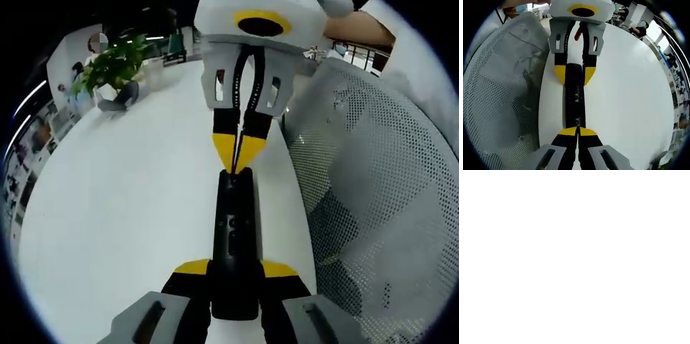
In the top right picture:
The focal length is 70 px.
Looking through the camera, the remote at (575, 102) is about 13.8 centimetres away.
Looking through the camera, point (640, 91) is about 19.0 centimetres away.
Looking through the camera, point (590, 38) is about 10.0 centimetres away.
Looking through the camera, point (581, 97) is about 14.6 centimetres away.
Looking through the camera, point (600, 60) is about 20.5 centimetres away.
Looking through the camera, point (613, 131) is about 13.8 centimetres away.
